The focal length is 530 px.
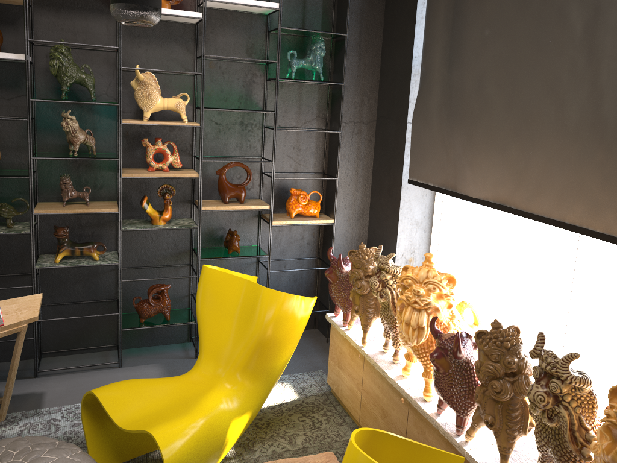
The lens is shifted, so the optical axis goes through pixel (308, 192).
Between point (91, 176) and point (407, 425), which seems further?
point (91, 176)

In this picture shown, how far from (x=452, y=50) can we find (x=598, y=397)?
1941 millimetres

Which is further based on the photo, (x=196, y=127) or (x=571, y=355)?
(x=196, y=127)

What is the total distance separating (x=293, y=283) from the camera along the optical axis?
4.18 metres

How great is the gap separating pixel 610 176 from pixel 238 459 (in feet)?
7.14

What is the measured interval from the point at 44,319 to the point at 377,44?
2.90 metres

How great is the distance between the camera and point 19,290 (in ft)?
11.4

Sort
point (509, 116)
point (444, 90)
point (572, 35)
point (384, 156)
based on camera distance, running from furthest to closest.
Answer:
point (384, 156) → point (444, 90) → point (509, 116) → point (572, 35)

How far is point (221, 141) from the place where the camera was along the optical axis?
379cm

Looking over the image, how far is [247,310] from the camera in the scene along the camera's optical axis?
106 inches

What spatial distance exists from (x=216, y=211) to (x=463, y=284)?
2.28m

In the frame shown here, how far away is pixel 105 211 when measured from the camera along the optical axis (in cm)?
333

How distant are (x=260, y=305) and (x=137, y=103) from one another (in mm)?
1733

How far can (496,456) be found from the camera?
6.53ft

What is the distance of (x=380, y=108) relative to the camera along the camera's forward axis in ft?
12.9

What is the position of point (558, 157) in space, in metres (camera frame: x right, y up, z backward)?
(1.13, 0.16, -2.40)

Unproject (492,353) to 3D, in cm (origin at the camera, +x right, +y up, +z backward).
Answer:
(64, -56, -185)

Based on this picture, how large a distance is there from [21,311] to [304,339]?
201cm

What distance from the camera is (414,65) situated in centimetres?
354

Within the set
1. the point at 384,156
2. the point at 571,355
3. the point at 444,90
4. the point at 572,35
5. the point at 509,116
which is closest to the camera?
the point at 571,355

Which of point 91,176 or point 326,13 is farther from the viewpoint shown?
point 326,13

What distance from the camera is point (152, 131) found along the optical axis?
361cm

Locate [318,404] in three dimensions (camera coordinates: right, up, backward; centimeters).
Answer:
(6, -128, -322)
